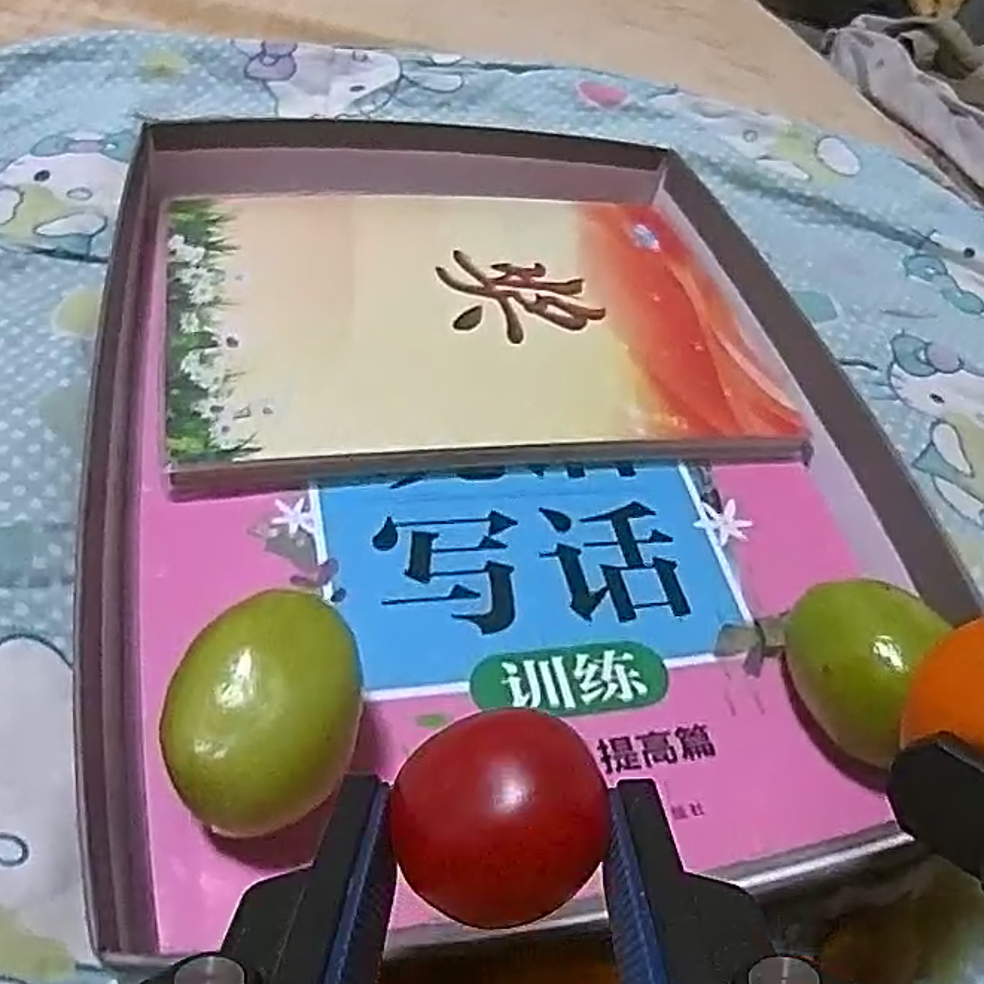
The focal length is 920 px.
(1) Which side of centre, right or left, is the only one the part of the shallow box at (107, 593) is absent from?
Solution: right
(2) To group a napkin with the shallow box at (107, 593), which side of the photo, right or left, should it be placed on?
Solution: left
